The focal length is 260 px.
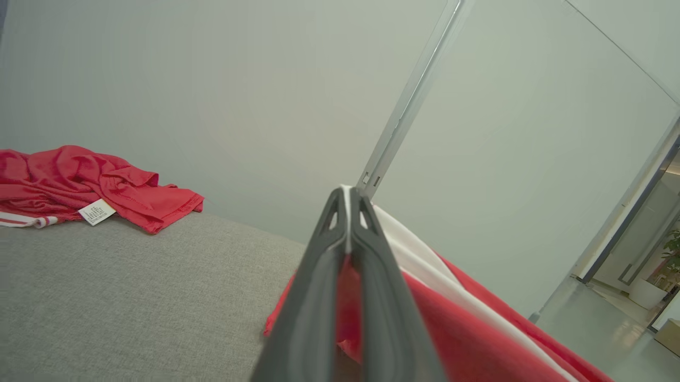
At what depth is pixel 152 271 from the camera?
292mm

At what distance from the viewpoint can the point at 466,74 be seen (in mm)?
772

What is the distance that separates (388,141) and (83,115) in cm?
82.6

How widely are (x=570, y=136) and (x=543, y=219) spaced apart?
32.1cm

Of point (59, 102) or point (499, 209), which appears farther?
point (499, 209)

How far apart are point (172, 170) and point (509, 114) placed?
41.20 inches

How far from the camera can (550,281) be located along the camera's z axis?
108.5 centimetres

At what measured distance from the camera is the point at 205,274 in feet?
1.066

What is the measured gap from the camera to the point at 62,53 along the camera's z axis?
587mm

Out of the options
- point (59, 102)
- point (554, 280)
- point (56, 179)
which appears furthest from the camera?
point (554, 280)

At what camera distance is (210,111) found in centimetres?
68.7

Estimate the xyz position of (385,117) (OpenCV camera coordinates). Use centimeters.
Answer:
(13.8, -19.4, 76.4)

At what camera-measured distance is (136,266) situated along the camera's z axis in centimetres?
28.9

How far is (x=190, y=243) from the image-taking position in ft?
1.202

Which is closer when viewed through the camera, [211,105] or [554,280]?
[211,105]

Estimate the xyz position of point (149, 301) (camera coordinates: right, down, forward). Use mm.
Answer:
(-194, 122, 259)

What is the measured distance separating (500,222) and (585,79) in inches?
22.10

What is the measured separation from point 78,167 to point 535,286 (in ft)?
4.869

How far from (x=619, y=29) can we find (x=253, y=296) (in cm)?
134.3

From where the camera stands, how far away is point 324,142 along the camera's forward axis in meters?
0.761

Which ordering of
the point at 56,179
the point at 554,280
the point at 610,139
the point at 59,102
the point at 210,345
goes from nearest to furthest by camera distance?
the point at 210,345 → the point at 56,179 → the point at 59,102 → the point at 610,139 → the point at 554,280

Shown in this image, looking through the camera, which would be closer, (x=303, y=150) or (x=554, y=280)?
(x=303, y=150)

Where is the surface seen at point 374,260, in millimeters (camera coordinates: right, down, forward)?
(10, 21, 71)
